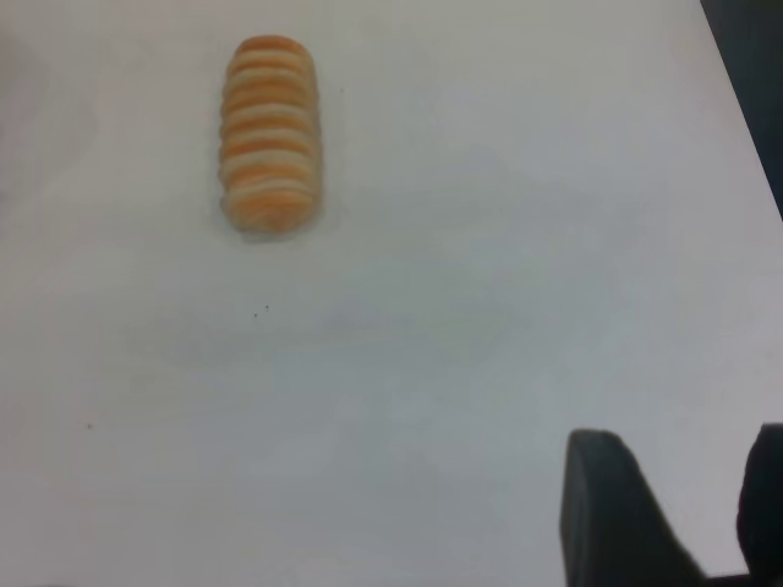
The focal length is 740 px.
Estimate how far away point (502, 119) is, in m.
0.53
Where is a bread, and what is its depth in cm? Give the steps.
Location: (270, 131)
Opposite edges: (220, 134), (319, 134)
Size in the image = 319 - 220 = 99 px
Actual size: about 6.3 cm
Depth = focal length * actual size / size in the image = 740 * 6.3 / 99 = 47.1 cm
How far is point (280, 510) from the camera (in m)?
0.41
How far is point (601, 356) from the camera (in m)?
0.46
